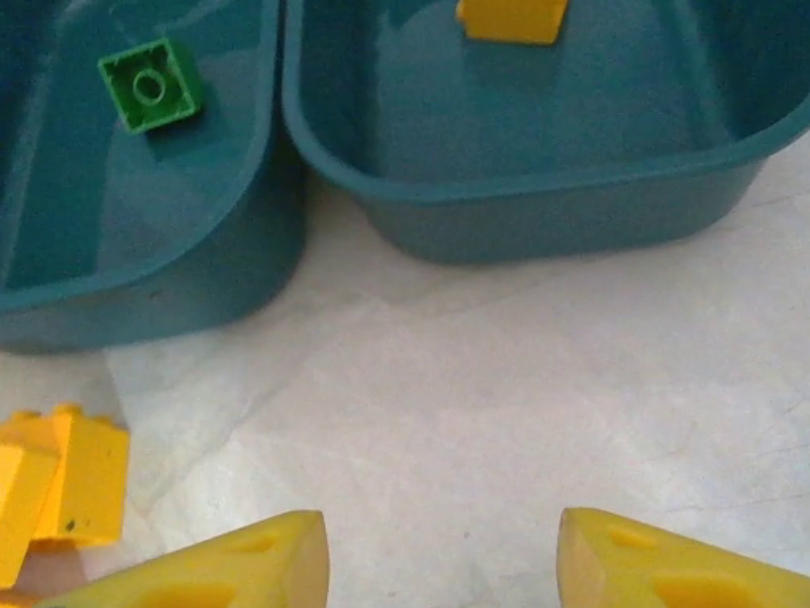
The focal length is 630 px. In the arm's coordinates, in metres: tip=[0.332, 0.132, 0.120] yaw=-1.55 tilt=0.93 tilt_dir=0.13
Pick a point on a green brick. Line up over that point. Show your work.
Green brick: pixel (150, 83)
Going straight down, the gripper lands at: (497, 580)
Gap right in the image ≈ -0.139 m
Gap up in the image ≈ 0.202 m
Image right, in the arm's axes = (cos(yaw), sin(yaw)) = (cos(-1.55), sin(-1.55)) = (0.021, -1.000)
Image up, in the arm's axes = (-sin(yaw), cos(yaw)) = (1.000, 0.021)
Move = gap right · image right + gap up · image up = -0.139 · (0.021, -1.000) + 0.202 · (1.000, 0.021) = (0.199, 0.143) m
New position = tip + move = (0.332, 0.132) + (0.199, 0.143) = (0.531, 0.275) m
Distance to move = √(0.199² + 0.143²) = 0.245 m
Lined up before the move (within 0.02 m)? 0.245 ≥ 0.02, so no
